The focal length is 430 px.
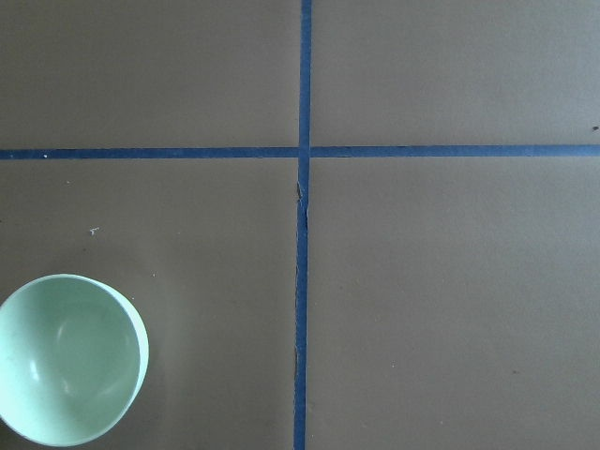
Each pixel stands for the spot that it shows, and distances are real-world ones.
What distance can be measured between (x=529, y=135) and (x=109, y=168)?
392 millimetres

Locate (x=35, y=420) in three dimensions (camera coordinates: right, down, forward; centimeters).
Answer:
(-22.2, 16.5, 36.0)

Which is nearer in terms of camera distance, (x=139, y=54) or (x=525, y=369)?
(x=525, y=369)

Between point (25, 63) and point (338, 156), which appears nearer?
point (338, 156)

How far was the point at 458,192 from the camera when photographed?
39.1 cm

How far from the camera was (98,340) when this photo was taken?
1.303ft

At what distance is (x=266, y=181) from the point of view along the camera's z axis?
405 mm

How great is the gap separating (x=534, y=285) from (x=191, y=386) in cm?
31.9

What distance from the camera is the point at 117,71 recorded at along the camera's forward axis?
42.4cm

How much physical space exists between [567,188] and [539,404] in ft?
0.622

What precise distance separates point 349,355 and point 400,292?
0.240ft

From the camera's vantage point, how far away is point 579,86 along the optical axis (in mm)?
390

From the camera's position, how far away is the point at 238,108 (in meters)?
0.412

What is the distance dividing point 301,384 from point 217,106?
26.9cm

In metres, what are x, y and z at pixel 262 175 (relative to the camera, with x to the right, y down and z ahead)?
(-0.036, -0.045, 0.405)

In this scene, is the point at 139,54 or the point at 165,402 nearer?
the point at 165,402

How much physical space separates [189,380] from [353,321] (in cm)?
15.9

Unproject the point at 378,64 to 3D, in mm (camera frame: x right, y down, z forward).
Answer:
(72, -149, 406)

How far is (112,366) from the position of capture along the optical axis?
0.393 m

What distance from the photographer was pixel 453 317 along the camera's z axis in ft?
1.257

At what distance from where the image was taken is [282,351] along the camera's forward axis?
0.391 m
